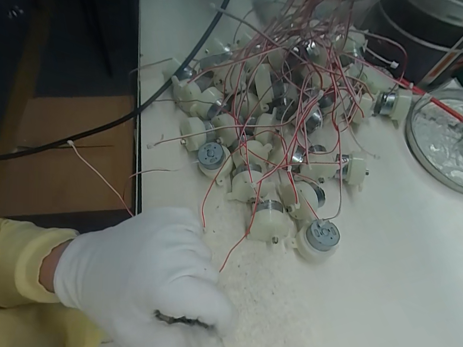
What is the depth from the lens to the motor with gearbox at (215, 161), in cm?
24.7
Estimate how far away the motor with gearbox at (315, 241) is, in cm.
22.1
